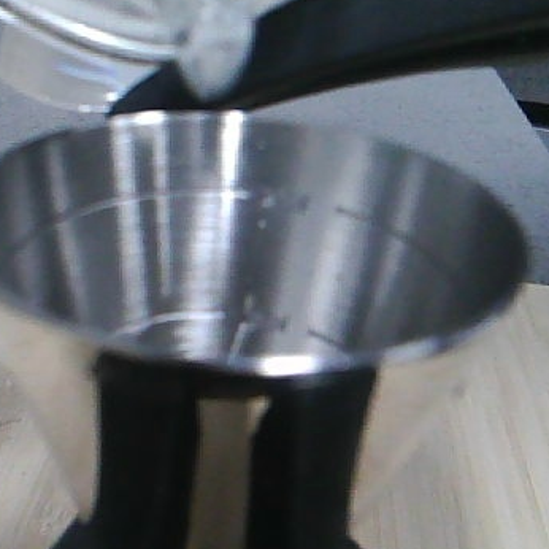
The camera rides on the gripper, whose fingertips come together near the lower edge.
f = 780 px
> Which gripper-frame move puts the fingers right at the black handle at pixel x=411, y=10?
right by 22 millimeters / up by 71 millimeters / back by 10 millimeters
